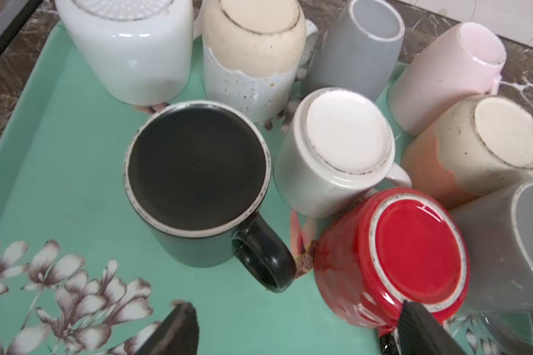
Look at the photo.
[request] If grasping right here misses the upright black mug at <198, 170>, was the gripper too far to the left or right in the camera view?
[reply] right
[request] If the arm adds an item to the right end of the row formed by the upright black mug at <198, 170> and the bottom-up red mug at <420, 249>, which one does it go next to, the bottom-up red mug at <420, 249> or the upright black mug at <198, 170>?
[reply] the bottom-up red mug
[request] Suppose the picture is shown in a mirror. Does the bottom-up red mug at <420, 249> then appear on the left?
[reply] yes
